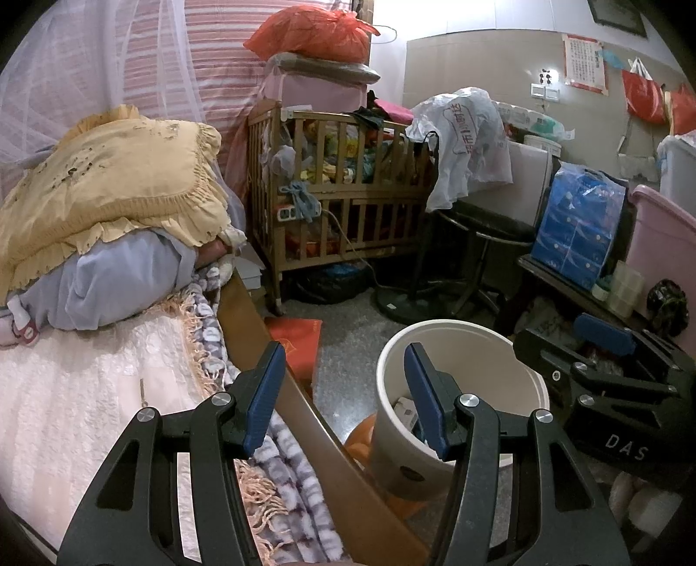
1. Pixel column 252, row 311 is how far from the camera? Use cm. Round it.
Measured from the camera, pixel column 252, row 311 is 42 cm away.
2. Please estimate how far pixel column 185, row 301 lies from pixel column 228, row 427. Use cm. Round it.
The segment joining pixel column 185, row 301 and pixel column 228, row 427 has a length of 38 cm.
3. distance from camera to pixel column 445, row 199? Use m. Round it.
From where the picture was taken, pixel column 445, row 199 is about 0.88 m away.
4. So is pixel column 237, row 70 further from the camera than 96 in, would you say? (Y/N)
N
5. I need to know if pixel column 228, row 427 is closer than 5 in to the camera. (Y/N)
Y
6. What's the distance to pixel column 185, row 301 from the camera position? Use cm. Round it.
In camera coordinates, pixel column 185, row 301 has a depth of 38 cm.
